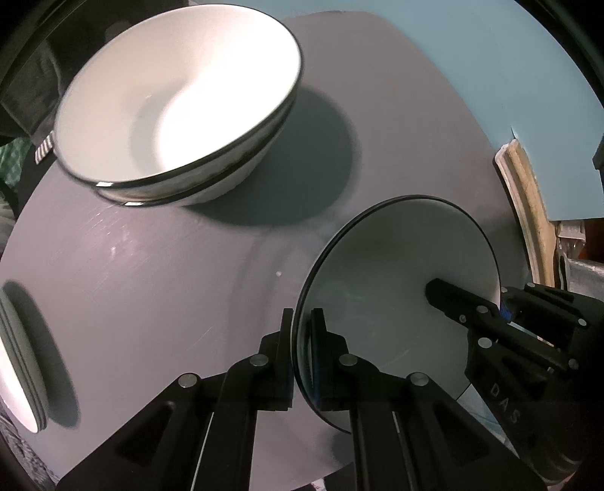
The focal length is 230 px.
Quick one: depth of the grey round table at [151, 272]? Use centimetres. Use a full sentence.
The range from the camera to the grey round table at [151, 272] is 11.0 centimetres.
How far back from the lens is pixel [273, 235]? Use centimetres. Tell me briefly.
Pixel [273, 235] lies at roughly 12.1 centimetres from the camera.
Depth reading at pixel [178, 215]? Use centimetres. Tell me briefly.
The range from the camera to pixel [178, 215] is 11.3 centimetres.
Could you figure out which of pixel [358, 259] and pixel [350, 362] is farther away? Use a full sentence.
Depth comparison of pixel [358, 259] and pixel [350, 362]: the farther is pixel [358, 259].
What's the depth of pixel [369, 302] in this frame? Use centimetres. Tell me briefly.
The camera sees pixel [369, 302] at a depth of 12.4 centimetres.
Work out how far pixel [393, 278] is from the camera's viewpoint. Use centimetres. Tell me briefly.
The camera's distance to pixel [393, 278] comes out to 12.4 centimetres.
